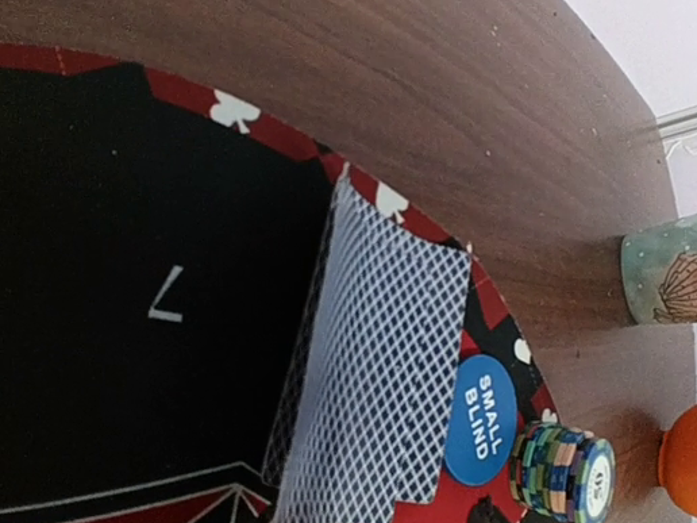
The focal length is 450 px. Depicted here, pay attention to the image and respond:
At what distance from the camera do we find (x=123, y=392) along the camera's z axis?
0.088m

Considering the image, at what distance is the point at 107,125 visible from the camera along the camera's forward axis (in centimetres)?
9.6

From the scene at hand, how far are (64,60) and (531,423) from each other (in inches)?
8.27

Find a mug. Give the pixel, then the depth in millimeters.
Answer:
(696, 280), 246 millimeters

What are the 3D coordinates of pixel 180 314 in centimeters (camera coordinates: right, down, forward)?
(-3.9, 1.2, 10.0)

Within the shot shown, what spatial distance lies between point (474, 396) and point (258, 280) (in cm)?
8.9

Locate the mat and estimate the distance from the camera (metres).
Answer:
(42,197), 0.085 metres

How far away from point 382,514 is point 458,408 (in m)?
0.048

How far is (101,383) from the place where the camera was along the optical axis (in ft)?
0.281

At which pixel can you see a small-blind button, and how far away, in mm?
[480,420], 153 mm

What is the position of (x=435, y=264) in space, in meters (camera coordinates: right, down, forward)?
(0.028, 0.001, 0.146)

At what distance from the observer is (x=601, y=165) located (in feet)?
1.016

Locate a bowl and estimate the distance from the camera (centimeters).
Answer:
(692, 458), 27.1 centimeters

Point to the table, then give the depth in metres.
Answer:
(473, 64), 0.211 metres

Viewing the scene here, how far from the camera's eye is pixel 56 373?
8.0 centimetres

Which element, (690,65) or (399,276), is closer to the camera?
(399,276)

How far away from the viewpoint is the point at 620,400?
26.0 centimetres

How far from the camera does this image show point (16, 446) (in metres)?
0.071

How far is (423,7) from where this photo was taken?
0.195 metres

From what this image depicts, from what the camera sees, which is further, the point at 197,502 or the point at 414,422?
the point at 414,422

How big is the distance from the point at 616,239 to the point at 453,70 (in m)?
0.197

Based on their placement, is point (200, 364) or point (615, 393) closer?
point (200, 364)
